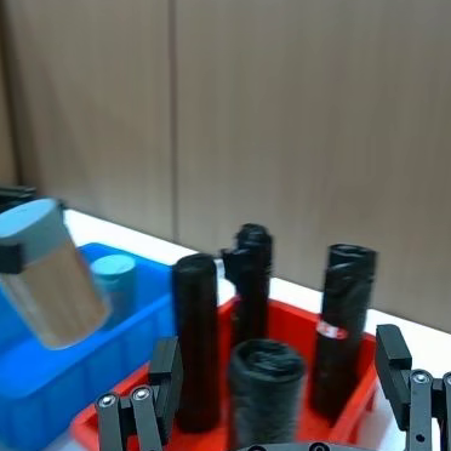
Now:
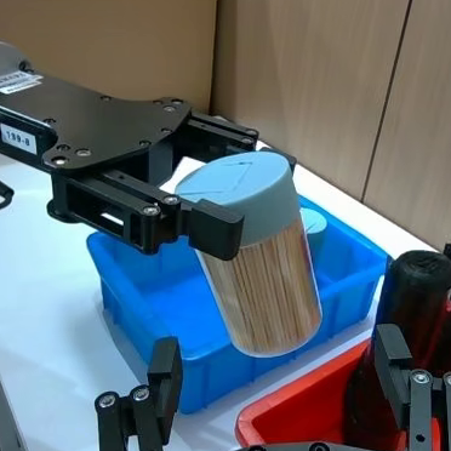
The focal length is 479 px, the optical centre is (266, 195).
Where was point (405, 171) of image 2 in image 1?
[203, 210]
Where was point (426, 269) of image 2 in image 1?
[194, 265]
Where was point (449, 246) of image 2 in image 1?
[223, 251]
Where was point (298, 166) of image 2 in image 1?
[115, 227]
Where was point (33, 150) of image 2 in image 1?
out of view
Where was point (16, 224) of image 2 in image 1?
out of view
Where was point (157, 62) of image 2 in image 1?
out of view
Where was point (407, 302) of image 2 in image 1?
[188, 292]
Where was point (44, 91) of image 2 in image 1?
out of view
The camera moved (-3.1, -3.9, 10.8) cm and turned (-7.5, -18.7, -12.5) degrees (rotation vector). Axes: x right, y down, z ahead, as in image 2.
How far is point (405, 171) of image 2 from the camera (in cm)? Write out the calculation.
Match in image 1: (203, 210)
Lens distortion: small
Corrected for the turn = (203, 210) rotated by (7.5, 18.7, 12.5) degrees = (365, 150)
Shift in x = 365 - 405 = -40 px
Pixels from centre = 365 - 266 = 99 px
Depth = (focal length * move right - pixels from centre * move ahead) / shift = (479 * (-3.1) - 99 * 10.8) / (-40) = (-1484.9 - 1069.2) / (-40) = -2554.1 / (-40) = 63.9 cm
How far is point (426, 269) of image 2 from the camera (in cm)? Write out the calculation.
Match in image 1: (194, 265)
Lens distortion: small
Corrected for the turn = (194, 265) rotated by (7.5, 18.7, 12.5) degrees = (344, 202)
Shift in x = 344 - 426 = -82 px
Pixels from centre = 344 - 266 = 78 px
Depth = (focal length * move right - pixels from centre * move ahead) / shift = (479 * (-3.1) - 78 * 10.8) / (-82) = (-1484.9 - 842.4) / (-82) = -2327.3 / (-82) = 28.4 cm
